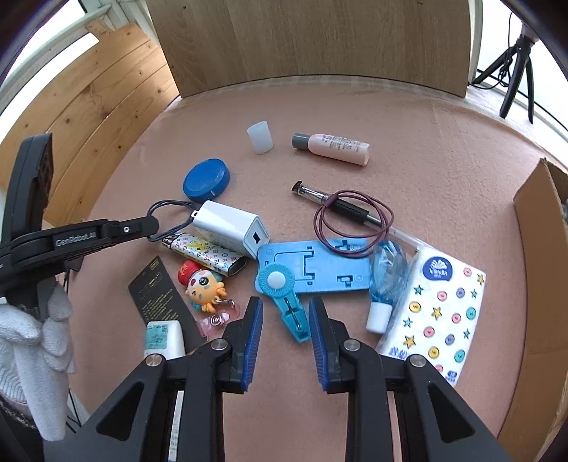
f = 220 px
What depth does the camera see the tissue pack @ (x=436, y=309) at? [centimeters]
9.5 cm

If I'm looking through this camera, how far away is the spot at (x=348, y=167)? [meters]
0.179 m

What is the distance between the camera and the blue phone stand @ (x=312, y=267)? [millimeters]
143 mm

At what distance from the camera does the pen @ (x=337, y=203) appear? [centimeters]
15.6 cm

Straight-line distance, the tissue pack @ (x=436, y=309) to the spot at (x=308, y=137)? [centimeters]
17.4 cm

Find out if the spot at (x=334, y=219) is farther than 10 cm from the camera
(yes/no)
yes

